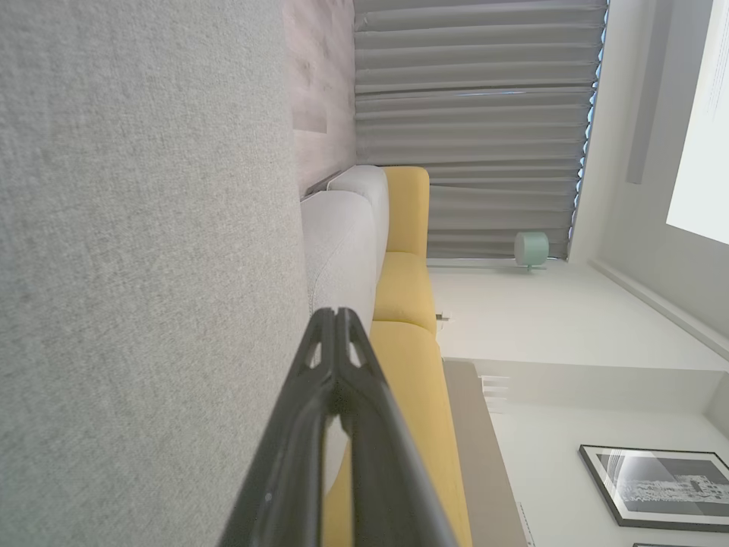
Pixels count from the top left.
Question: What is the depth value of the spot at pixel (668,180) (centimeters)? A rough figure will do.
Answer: ~283 centimeters

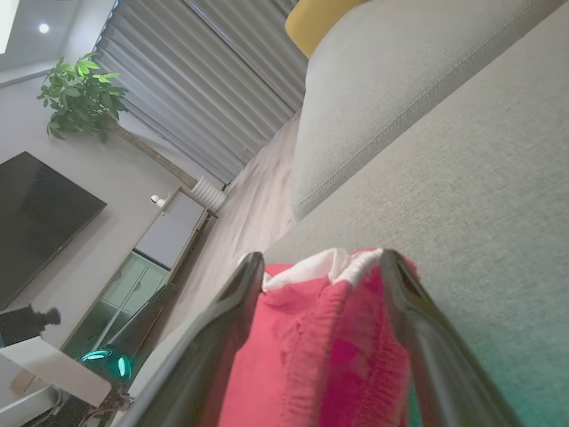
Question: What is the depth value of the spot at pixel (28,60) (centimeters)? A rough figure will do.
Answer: ~315 centimeters

